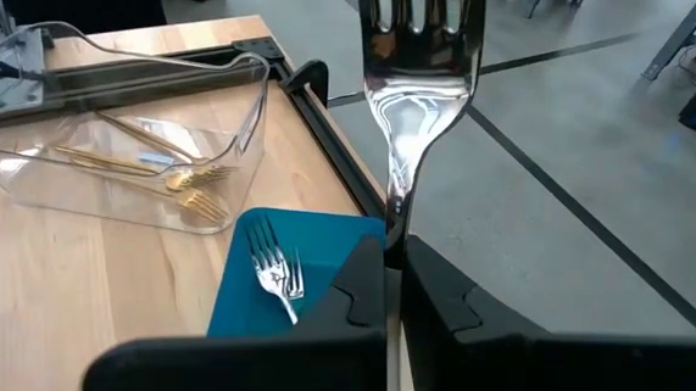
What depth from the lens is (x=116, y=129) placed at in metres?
0.45

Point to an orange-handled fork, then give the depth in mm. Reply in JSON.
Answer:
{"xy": [417, 76], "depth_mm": 101}

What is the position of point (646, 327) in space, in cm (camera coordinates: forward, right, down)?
(128.6, 98.2, 43.3)

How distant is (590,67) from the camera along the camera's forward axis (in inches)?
93.81

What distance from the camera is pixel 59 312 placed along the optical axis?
1.036ft

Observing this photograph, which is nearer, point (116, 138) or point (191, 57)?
point (116, 138)

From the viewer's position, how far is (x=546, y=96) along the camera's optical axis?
2.12m

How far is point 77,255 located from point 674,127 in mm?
2631

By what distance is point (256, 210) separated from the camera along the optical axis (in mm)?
324

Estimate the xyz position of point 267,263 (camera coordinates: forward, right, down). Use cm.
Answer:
(31.4, -6.4, 5.4)

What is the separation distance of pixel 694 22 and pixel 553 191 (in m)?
1.40

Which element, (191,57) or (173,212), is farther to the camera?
(191,57)

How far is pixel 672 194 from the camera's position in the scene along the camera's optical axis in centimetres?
172.2

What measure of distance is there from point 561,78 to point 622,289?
1371mm

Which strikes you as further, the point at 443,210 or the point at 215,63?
the point at 443,210

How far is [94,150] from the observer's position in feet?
1.41

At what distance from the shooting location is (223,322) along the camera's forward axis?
27.6 centimetres

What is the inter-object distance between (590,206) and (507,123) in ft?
1.81
